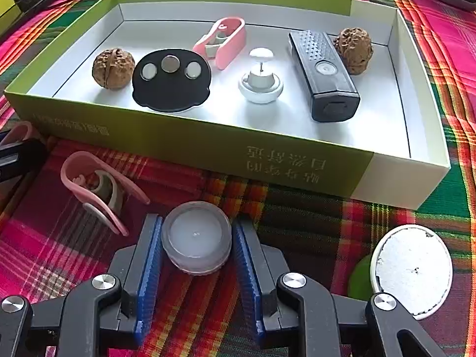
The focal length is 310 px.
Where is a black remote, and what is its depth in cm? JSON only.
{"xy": [323, 75], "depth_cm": 14.9}
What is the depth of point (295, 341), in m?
0.06
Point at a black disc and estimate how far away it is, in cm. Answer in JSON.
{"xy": [171, 80], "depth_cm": 17.1}
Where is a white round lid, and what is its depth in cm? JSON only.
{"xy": [412, 271], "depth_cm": 7.5}
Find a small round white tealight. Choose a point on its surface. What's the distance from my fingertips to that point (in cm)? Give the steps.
Where the fingertips would meet: at (196, 231), depth ≈ 12.9 cm
Small round white tealight: at (195, 244), depth ≈ 11.4 cm
Ahead = object depth − fingertip depth = 11.4 − 12.9 = -1.5 cm
Right of the fingertips ≈ 0.0 cm
Down from the fingertips ≈ 0.1 cm
Total distance = √(ahead² + right² + down²) = √((-1.5)² + 0.0² + 0.1²) = 1.5 cm
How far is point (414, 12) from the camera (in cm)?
23.4
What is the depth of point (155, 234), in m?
0.11
